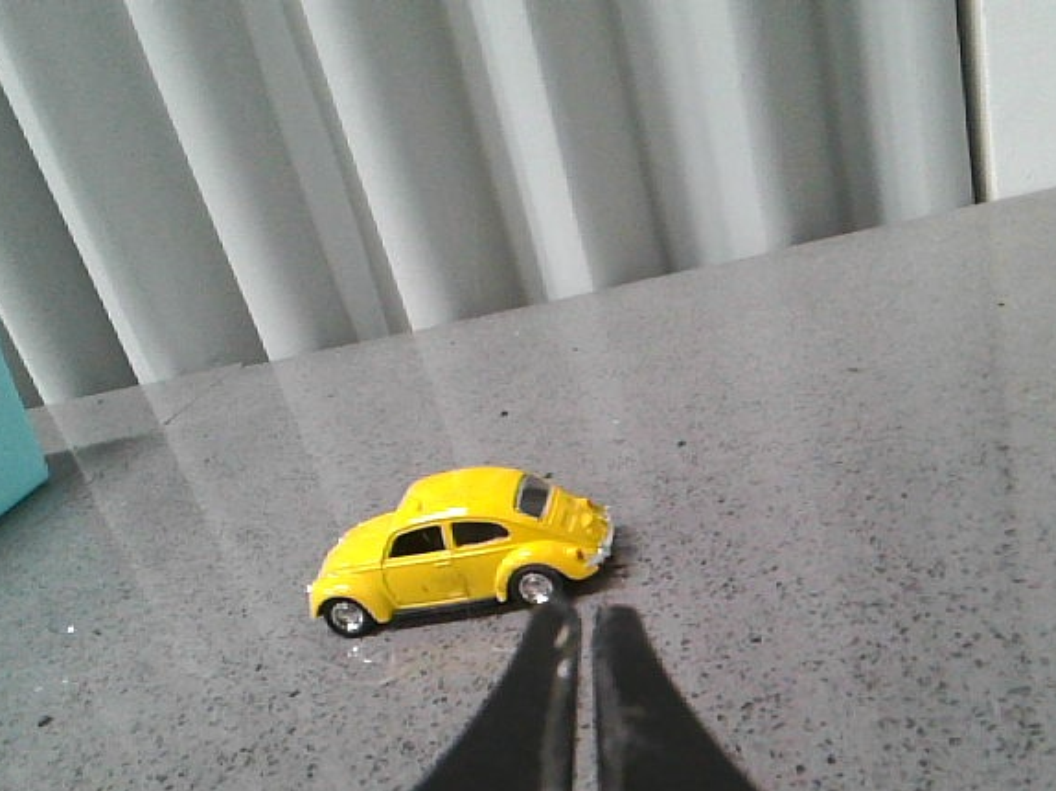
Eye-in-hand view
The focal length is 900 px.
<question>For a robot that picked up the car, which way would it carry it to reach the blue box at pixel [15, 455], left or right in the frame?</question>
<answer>Left</answer>
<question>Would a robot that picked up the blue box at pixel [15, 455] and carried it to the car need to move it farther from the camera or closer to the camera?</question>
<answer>Closer</answer>
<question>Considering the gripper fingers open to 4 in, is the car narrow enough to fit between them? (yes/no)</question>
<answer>Yes</answer>
